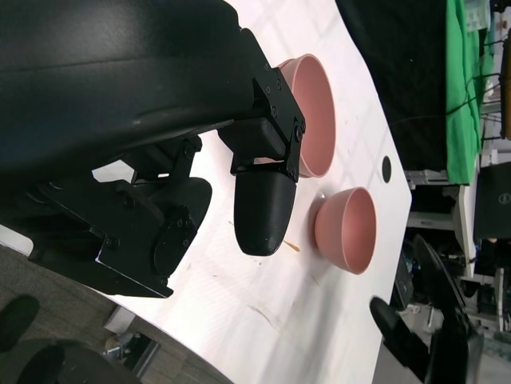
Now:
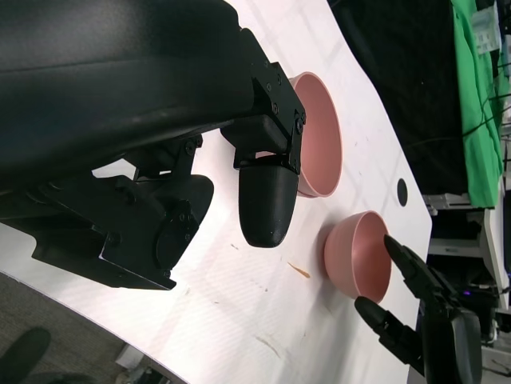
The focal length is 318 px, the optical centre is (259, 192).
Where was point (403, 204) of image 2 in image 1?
[387, 180]
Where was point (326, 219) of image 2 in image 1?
[317, 194]
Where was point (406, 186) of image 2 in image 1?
[390, 163]
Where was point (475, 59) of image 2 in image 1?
[464, 37]
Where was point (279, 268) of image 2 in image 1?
hidden
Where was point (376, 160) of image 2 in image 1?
[364, 138]
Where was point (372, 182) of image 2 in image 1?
[359, 160]
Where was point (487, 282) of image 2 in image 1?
[456, 252]
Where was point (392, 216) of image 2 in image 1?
[376, 191]
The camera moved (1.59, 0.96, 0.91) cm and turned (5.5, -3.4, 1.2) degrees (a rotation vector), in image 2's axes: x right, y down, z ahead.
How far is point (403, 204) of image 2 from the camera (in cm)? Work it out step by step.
Match in image 1: (387, 180)
Lens distortion: small
Corrected for the turn = (387, 180) rotated by (-5.5, 3.4, -1.2) degrees = (410, 208)
Shift in x = 410 - 403 = 7 px, too small to triangulate
Depth by eye ~ 65.5 cm
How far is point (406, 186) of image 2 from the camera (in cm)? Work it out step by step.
Match in image 1: (390, 163)
Lens distortion: small
Corrected for the turn = (390, 163) rotated by (-5.5, 3.4, -1.2) degrees = (412, 190)
Shift in x = 412 - 406 = 6 px, too small to triangulate
Depth by eye ~ 67.4 cm
